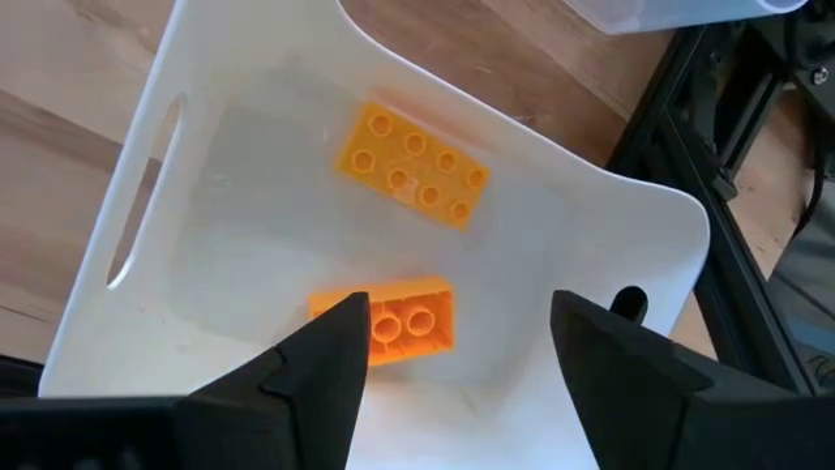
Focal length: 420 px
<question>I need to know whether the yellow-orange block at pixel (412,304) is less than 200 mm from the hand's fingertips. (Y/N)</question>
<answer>Y</answer>
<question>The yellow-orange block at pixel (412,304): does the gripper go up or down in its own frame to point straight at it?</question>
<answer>down</answer>
